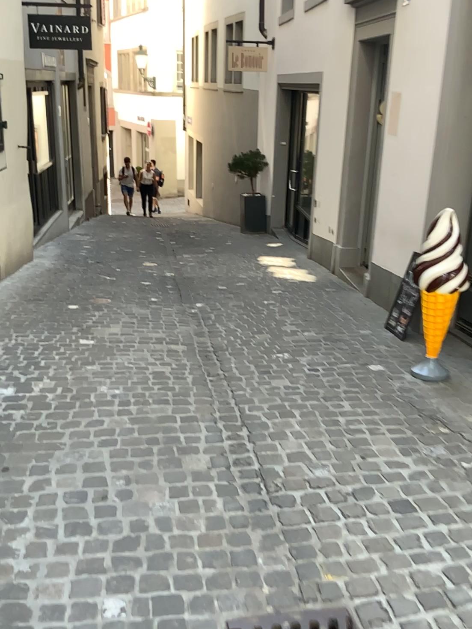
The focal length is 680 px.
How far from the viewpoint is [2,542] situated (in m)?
2.26

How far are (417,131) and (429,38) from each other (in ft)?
2.02

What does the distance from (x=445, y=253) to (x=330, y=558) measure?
204cm

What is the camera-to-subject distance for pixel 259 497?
8.42 ft

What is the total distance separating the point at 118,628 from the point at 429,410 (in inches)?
78.5

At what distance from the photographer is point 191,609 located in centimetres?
200

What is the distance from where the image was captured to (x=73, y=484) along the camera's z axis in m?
2.62

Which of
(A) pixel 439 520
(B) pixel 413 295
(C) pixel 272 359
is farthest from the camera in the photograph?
(B) pixel 413 295

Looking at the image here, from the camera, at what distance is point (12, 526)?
235cm

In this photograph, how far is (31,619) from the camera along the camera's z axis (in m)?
1.93

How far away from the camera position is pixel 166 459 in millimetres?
2843

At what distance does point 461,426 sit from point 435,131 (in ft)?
7.09

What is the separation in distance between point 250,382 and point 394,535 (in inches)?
62.0

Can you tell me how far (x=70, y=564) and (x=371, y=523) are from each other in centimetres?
103

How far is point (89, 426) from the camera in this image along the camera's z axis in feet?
10.3

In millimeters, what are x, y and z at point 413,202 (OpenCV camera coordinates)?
(1278, -807, 4913)

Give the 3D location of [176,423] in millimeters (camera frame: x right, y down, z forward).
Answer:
(-278, 508, 3184)

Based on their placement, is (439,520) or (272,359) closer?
(439,520)

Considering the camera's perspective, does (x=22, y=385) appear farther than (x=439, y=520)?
Yes

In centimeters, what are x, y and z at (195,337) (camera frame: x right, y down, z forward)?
(-28, 15, 466)

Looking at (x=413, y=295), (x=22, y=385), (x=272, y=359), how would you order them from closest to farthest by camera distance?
(x=22, y=385) → (x=272, y=359) → (x=413, y=295)

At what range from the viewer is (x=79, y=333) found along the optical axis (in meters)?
4.66
